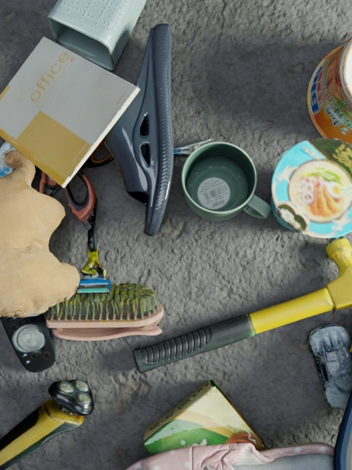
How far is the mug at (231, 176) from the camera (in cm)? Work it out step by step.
Edge pixels: (188, 157), (269, 215)
Physical size parallel to the image plane ≈ 12.0 cm
Size in pixels = √((269 - 188)² + (215 - 157)²) = 100 px
Focal length ≈ 610 px
Distance = focal length · physical size / size in pixels = 610 · 12.0 / 100 = 73.2 cm
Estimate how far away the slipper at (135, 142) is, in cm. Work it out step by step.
Edge pixels: (151, 29), (156, 234)
Physical size parallel to the image plane ≈ 25.4 cm
Size in pixels = √((156 - 151)² + (234 - 29)²) = 205 px
Distance = focal length · physical size / size in pixels = 610 · 25.4 / 205 = 75.6 cm
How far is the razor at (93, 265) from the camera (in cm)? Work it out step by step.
Edge pixels: (96, 200), (82, 293)
Physical size parallel to the image plane ≈ 12.1 cm
Size in pixels = √((96 - 82)² + (293 - 200)²) = 94 px
Distance = focal length · physical size / size in pixels = 610 · 12.1 / 94 = 78.5 cm
